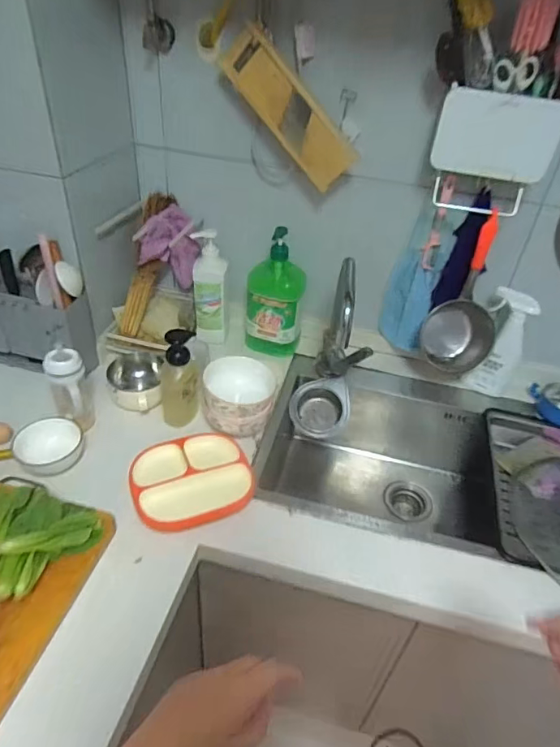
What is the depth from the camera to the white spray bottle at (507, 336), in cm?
106.7
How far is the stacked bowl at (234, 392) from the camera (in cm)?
94.7
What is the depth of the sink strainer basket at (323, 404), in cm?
114.6
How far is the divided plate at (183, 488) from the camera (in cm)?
86.1
